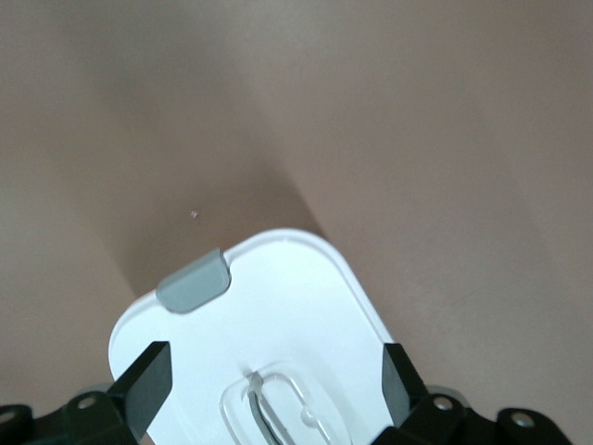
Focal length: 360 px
- Point to the lid.
- x=279, y=297
- Before approaching the clip at x=193, y=281, how far must I move horizontally and vertically to be lined up, in centimeters?
- Left 7.7cm / up 0.6cm
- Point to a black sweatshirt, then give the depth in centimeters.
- Not found
